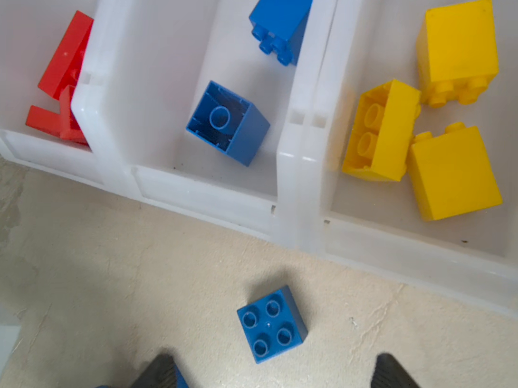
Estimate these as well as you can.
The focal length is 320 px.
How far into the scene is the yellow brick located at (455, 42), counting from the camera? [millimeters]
The distance between the lens and the yellow brick located at (455, 42) is 170 millimeters.
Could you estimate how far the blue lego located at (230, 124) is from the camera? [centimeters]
Seen from the camera, the blue lego located at (230, 124) lies at a depth of 19.5 centimeters.
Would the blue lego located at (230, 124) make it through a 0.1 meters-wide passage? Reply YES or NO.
YES
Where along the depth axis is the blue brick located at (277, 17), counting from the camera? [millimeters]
The blue brick located at (277, 17) is at a depth of 201 millimeters.
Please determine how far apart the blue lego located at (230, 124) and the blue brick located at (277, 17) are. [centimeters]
Measured in 3D, the distance from the blue lego located at (230, 124) to the blue brick located at (277, 17) is 7.0 centimeters.
